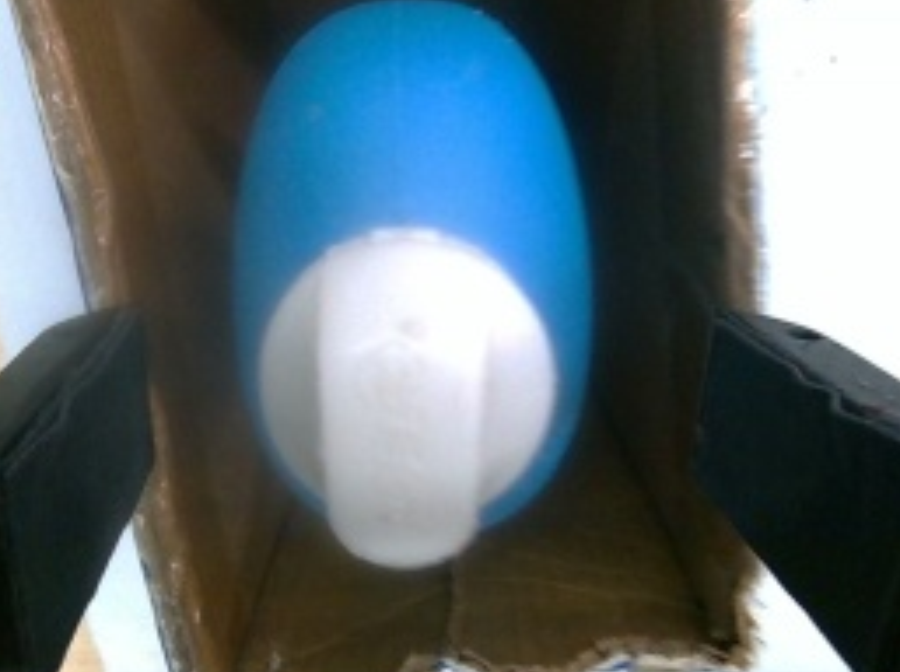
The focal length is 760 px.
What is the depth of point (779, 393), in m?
0.078
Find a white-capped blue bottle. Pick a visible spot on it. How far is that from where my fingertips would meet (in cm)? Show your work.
Where the fingertips would meet: pixel (416, 342), depth ~ 11.2 cm
White-capped blue bottle: pixel (411, 299), depth ~ 7.9 cm
Ahead = object depth - fingertip depth = 7.9 - 11.2 = -3.3 cm
Right of the fingertips ~ -0.4 cm
Down from the fingertips ~ -0.6 cm
Straight-line distance = sqrt(ahead**2 + right**2 + down**2) = sqrt((-3.3)**2 + (-0.4)**2 + (-0.6)**2) = 3.4 cm
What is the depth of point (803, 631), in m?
0.288
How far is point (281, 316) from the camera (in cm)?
8.9
